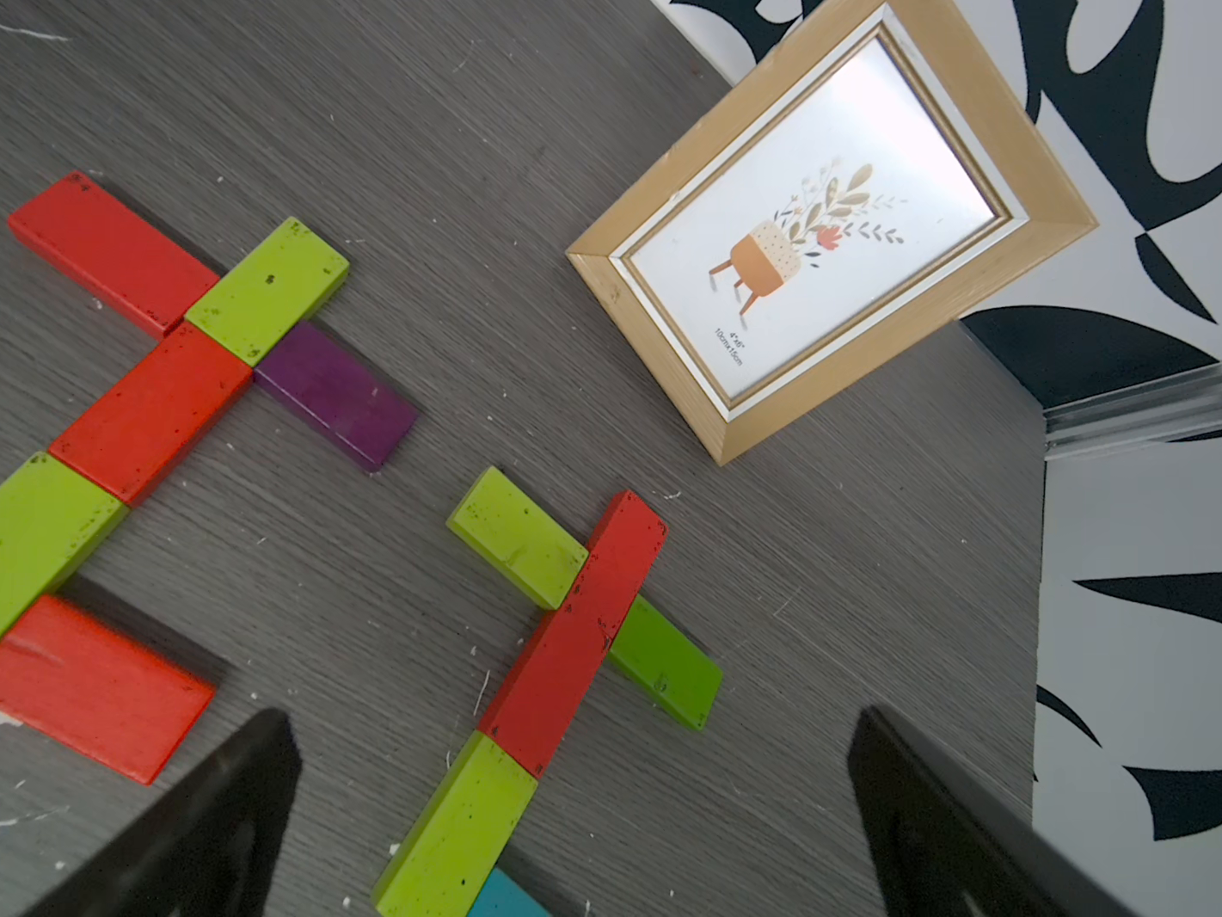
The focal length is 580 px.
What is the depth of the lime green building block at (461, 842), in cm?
21.3
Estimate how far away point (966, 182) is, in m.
0.254
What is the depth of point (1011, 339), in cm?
53.4
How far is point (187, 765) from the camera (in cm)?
19.3
